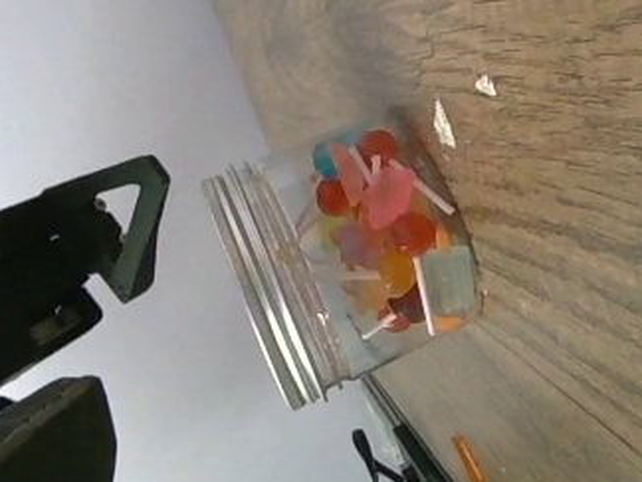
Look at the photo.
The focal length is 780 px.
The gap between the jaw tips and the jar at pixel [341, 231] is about 146 mm.
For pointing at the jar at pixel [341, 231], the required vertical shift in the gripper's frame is down.
